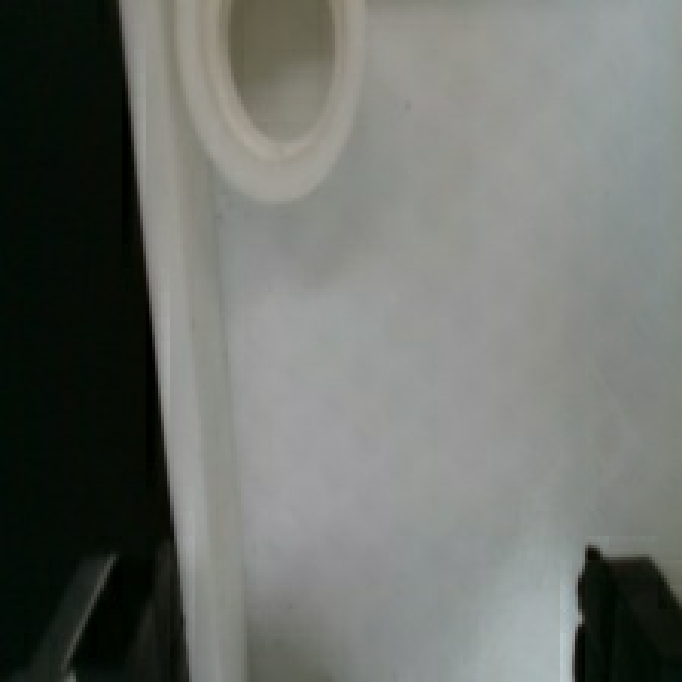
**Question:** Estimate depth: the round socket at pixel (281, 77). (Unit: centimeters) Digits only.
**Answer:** 10.7

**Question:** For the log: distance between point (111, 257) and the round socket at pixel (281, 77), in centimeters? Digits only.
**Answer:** 4.8

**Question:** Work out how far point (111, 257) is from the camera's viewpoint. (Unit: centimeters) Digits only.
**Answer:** 11.6

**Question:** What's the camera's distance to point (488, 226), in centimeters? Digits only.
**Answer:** 11.4

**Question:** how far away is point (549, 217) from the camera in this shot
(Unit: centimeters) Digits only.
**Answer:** 11.4

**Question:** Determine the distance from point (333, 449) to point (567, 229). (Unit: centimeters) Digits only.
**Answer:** 6.4

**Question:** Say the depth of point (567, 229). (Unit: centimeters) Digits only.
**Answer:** 11.4

